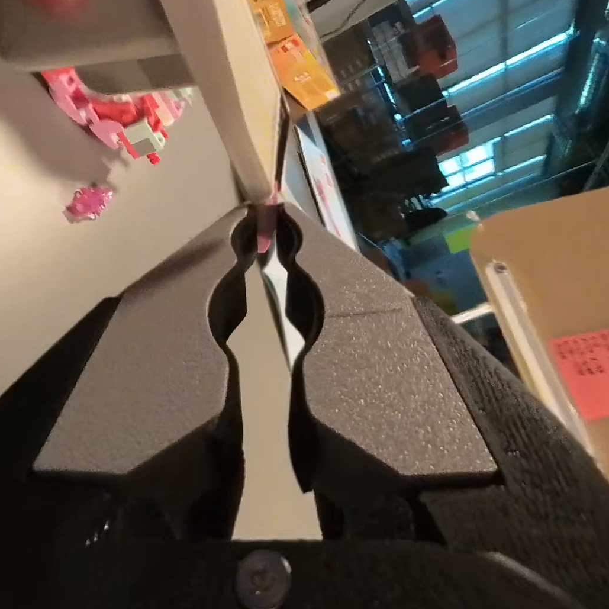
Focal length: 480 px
In the depth comparison of pixel column 597, row 15 and pixel column 323, row 184, the closer one is pixel column 323, row 184.
From the lens, pixel column 67, row 16 is about 9.4 cm away.
The Euclidean distance from pixel column 361, row 125 to pixel column 323, row 184 measures 421.3 cm.
The distance between the lens and pixel column 512, row 466 is 7.1 cm.
The depth of pixel column 403, row 398 is 7.8 cm.
